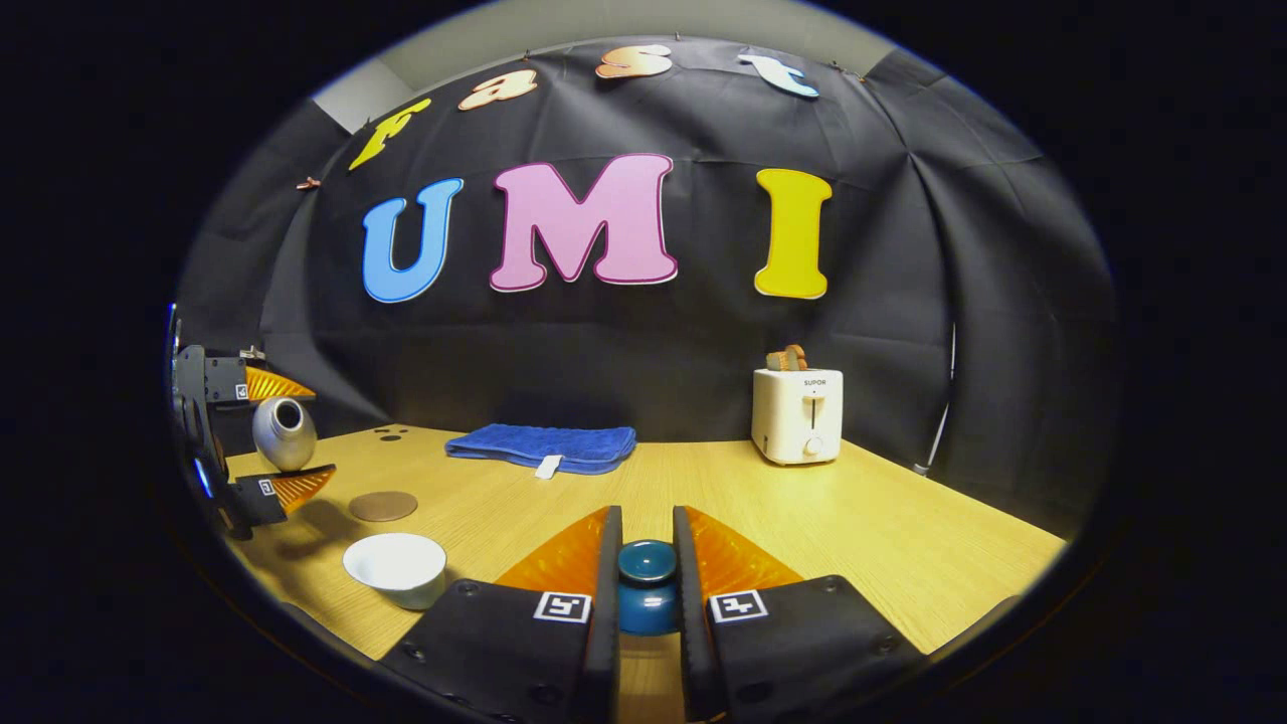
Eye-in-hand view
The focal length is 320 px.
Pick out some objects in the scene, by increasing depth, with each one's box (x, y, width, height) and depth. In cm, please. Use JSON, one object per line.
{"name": "white toaster", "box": [751, 369, 92, 96], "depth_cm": 45.7}
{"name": "blue towel", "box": [445, 423, 190, 52], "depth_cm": 55.2}
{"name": "pink letter", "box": [491, 154, 187, 138], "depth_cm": 55.9}
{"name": "yellow letter", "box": [754, 169, 78, 130], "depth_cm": 57.0}
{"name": "blue letter", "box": [363, 178, 101, 126], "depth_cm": 57.4}

